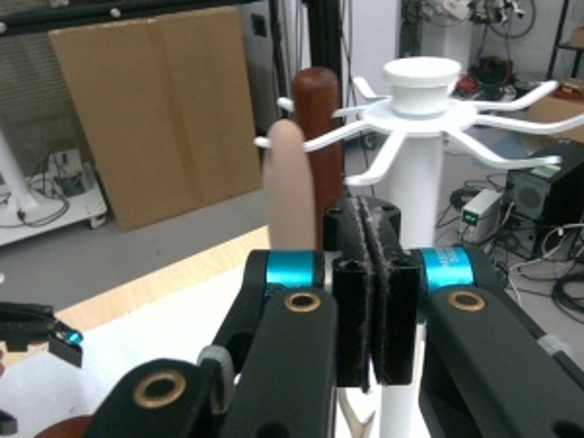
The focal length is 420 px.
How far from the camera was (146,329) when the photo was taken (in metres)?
0.64

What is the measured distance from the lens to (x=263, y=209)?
2109 mm

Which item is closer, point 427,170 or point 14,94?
point 427,170

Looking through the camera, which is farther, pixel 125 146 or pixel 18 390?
pixel 125 146

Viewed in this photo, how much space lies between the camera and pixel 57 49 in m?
1.58

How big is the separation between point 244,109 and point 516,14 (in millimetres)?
1914

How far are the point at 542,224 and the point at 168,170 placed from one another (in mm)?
1591

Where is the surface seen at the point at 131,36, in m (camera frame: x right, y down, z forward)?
(-0.623, -0.713, 1.671)

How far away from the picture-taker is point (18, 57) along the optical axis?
2134 mm

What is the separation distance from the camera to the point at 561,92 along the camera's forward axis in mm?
2351

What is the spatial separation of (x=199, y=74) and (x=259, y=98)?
63.3 cm

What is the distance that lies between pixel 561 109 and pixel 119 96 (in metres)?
2.23

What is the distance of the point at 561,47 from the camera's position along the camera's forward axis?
8.362ft

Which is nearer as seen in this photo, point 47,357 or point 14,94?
point 47,357

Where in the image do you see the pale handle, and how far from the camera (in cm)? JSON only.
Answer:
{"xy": [291, 193], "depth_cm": 14.0}

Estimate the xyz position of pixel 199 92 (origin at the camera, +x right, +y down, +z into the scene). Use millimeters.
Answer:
(-407, -561, 1896)

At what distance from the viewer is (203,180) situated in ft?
6.91

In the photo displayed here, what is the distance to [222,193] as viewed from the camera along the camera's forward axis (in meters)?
2.19
